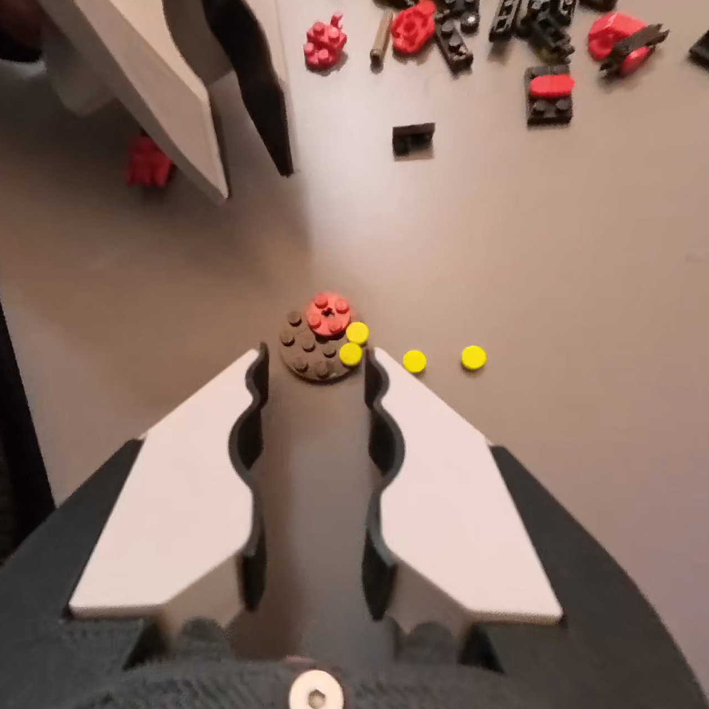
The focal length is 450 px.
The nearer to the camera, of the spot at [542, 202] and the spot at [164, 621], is the spot at [164, 621].
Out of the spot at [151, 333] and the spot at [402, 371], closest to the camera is the spot at [402, 371].
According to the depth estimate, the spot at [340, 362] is 0.161 m from the camera.
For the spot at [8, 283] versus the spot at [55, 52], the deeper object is the spot at [8, 283].
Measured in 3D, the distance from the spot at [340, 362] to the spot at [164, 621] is 0.111 m.
